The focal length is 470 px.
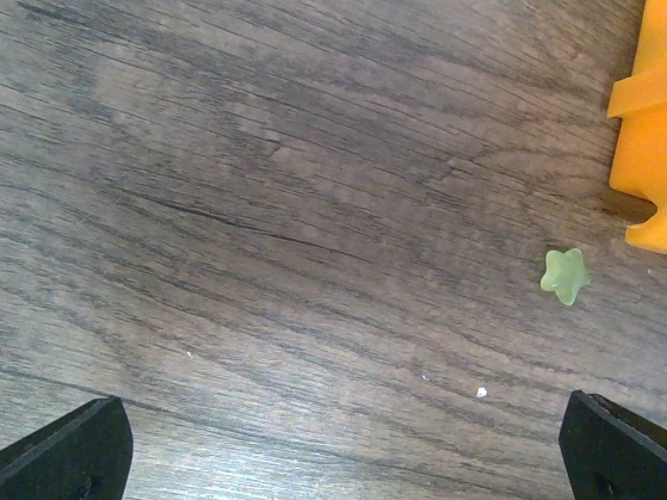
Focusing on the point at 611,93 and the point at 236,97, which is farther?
the point at 611,93

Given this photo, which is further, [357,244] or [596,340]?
[596,340]

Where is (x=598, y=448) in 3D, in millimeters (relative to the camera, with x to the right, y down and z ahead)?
(47, 35, 80)

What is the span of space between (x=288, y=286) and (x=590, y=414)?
9.3cm

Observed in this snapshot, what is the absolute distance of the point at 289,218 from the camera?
0.151 meters

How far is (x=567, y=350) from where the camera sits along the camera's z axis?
181mm

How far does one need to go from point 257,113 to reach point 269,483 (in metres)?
0.118

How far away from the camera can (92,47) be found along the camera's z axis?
0.440 feet

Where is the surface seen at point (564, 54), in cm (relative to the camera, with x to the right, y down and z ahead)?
(9.0, -7.6, 17.8)

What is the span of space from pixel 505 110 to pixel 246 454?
15.0 centimetres

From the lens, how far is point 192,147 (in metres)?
0.142

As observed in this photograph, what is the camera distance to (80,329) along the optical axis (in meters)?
0.135

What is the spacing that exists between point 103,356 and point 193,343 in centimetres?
2.5

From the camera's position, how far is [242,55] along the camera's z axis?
146 mm

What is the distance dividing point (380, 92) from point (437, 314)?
0.079 m

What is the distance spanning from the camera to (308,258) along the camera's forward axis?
6.00 inches

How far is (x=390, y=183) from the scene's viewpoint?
16.0cm

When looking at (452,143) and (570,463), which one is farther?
(452,143)

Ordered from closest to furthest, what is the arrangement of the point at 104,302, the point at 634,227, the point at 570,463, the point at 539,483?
1. the point at 570,463
2. the point at 104,302
3. the point at 634,227
4. the point at 539,483

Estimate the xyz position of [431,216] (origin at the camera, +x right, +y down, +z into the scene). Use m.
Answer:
(0.034, -0.012, 0.164)

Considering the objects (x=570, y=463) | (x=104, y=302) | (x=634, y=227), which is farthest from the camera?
(x=634, y=227)

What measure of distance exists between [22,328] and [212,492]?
0.244 ft

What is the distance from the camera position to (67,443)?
0.246 feet
